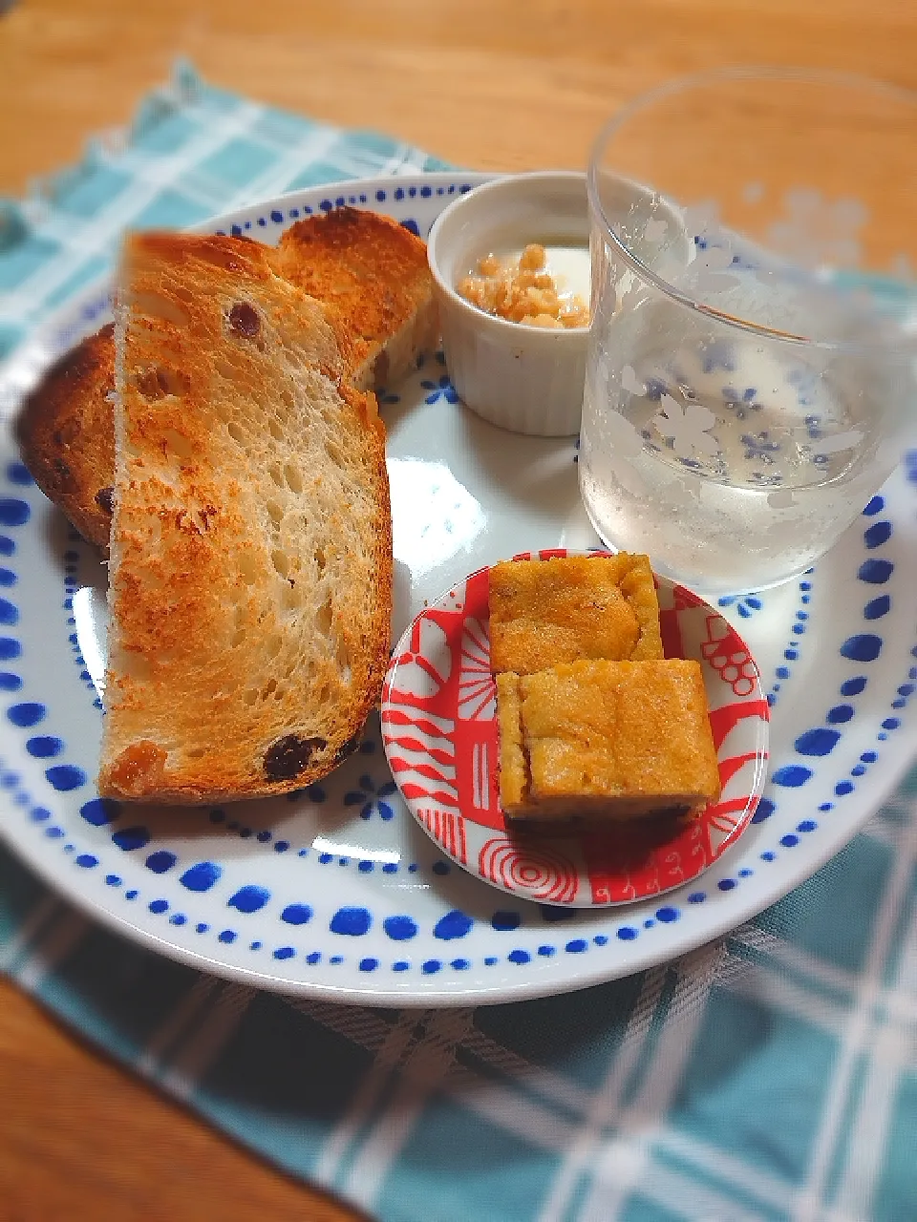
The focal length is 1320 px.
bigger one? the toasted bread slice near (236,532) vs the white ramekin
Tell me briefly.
The toasted bread slice.
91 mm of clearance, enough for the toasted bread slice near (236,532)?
yep
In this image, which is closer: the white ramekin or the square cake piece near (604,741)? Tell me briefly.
the square cake piece
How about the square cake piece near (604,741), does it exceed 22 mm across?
yep
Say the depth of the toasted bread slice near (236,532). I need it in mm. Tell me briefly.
About 295 mm.
